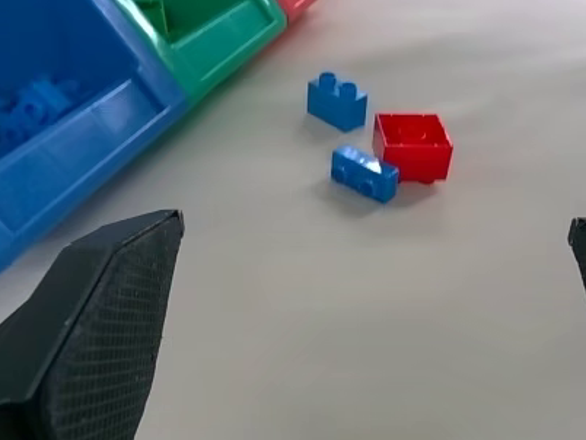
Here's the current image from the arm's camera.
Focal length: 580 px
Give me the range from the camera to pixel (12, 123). approx. 275 mm
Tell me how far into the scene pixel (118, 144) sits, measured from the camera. approx. 237 mm
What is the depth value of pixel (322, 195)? approx. 262 mm
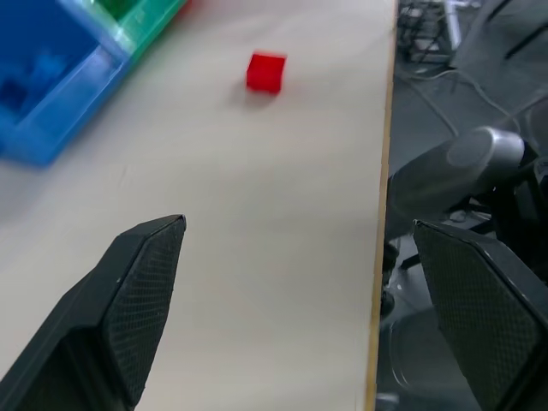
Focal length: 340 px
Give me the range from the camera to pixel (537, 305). approx. 60 mm
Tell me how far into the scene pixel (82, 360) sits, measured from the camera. approx. 58 mm
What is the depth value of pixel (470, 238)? approx. 80 mm
